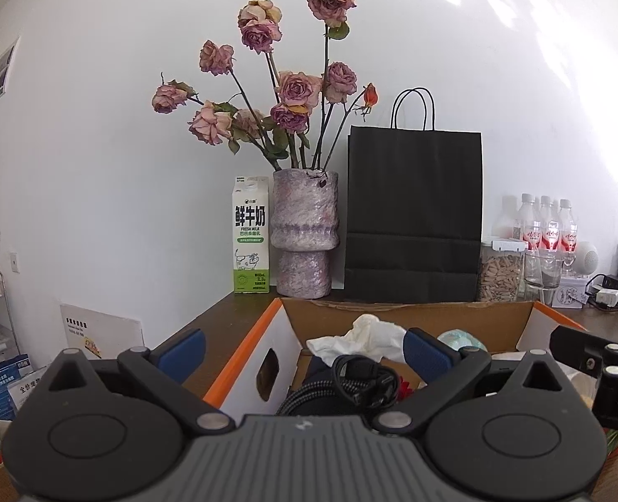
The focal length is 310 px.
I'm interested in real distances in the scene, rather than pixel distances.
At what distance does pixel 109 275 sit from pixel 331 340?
0.824 meters

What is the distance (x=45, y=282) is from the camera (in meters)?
0.862

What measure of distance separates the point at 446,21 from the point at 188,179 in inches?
29.78

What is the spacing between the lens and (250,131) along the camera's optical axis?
569mm

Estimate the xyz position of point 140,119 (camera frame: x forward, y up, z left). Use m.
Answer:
(0.706, 0.362, 0.460)

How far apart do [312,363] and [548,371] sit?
0.228m

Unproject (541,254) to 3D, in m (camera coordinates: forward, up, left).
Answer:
(0.528, -0.006, -0.497)

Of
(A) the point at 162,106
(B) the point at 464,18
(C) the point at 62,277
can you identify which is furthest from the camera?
(C) the point at 62,277

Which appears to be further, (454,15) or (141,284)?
(141,284)

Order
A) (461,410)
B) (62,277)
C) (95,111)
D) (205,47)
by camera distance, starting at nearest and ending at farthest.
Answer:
(461,410), (205,47), (95,111), (62,277)

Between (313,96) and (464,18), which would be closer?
(313,96)

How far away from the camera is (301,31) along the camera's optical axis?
609 millimetres

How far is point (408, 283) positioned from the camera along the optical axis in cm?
54.5

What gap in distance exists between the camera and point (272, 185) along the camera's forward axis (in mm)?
631

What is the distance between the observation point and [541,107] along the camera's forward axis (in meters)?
0.540

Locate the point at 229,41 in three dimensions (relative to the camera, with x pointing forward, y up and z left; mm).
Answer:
(637, 530, 199)

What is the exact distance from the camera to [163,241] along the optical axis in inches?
29.25

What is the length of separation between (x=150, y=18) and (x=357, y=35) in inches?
24.91

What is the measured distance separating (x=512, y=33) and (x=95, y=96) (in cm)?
121.5

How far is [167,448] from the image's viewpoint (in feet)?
0.150

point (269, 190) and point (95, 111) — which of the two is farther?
point (95, 111)

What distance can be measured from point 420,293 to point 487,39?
0.645m

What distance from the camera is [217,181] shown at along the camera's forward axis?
2.287ft
